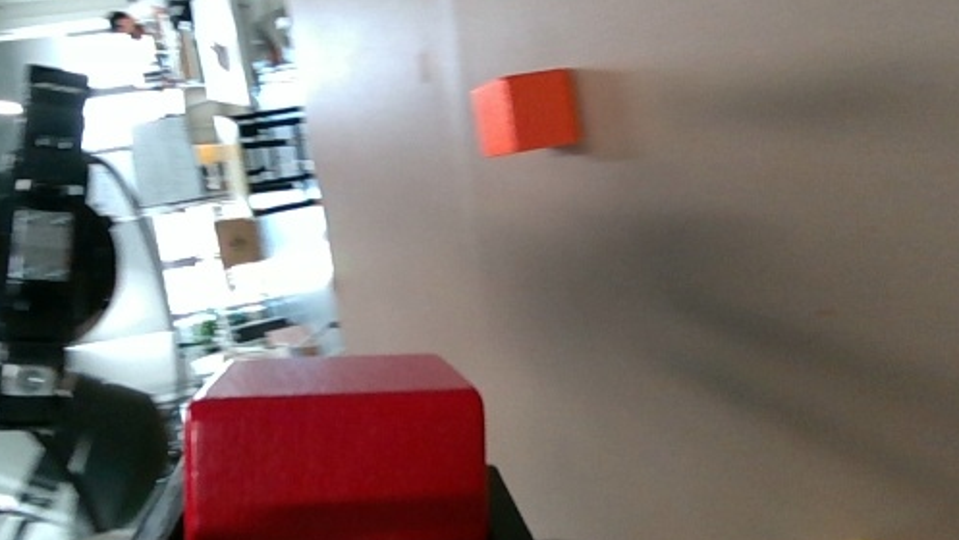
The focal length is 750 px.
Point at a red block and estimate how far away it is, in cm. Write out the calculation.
Pixel: (338, 467)
Edges: (186, 521), (487, 521)
Size in the image = 487 - 186 = 301 px
Actual size: about 5.0 cm
Depth = focal length * actual size / size in the image = 750 * 5.0 / 301 = 12.5 cm
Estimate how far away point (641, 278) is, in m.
0.435
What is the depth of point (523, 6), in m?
0.514
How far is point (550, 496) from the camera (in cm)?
60.9
